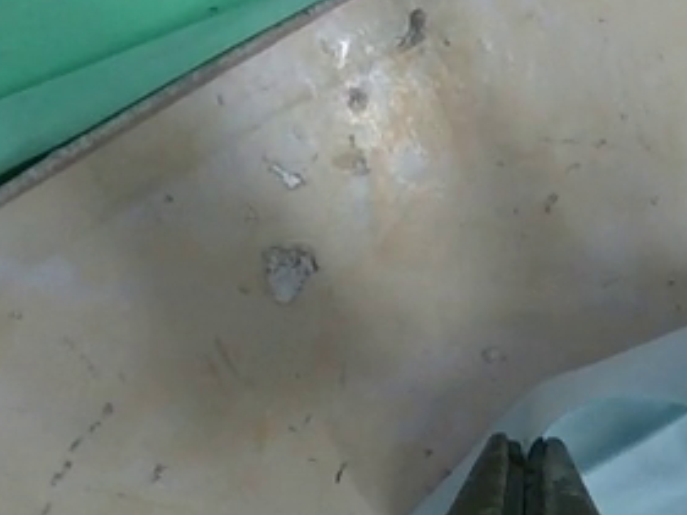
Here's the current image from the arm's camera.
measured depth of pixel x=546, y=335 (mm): 168
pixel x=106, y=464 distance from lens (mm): 146
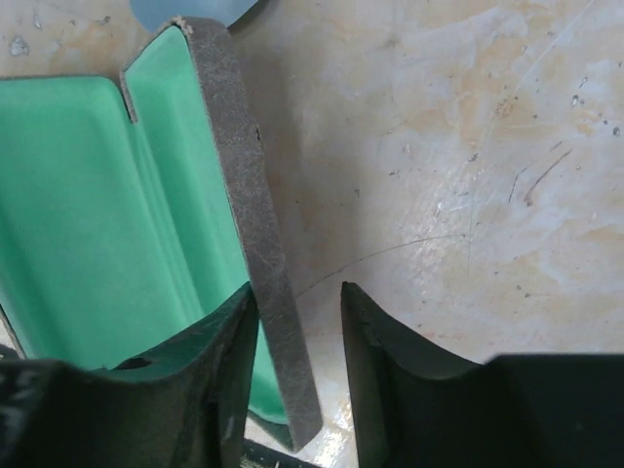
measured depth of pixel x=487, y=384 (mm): 37
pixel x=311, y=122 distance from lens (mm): 163
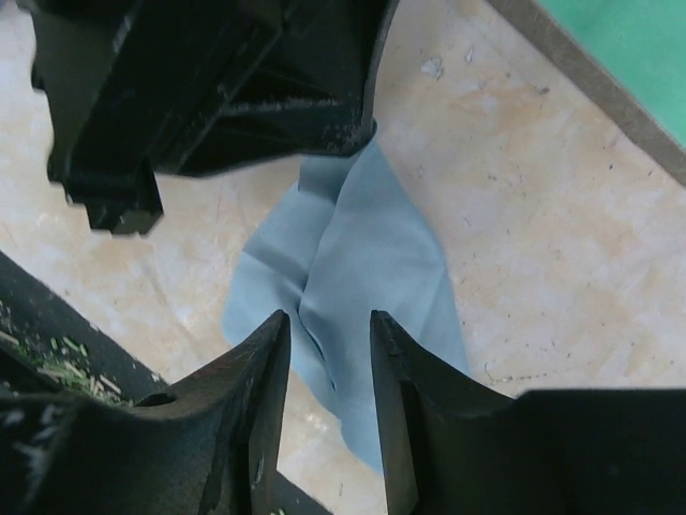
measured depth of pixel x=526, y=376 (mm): 177
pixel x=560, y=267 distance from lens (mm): 171
